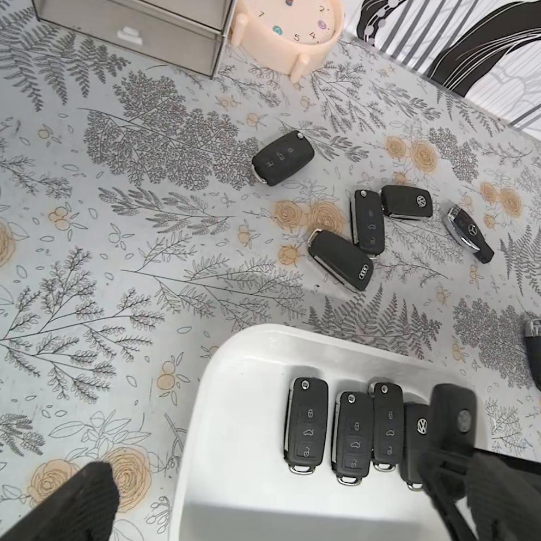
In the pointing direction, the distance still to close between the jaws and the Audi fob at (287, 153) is 30.3 centimeters.
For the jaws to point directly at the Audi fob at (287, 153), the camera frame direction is up.
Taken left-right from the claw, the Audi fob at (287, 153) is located 0.3 centimeters right.
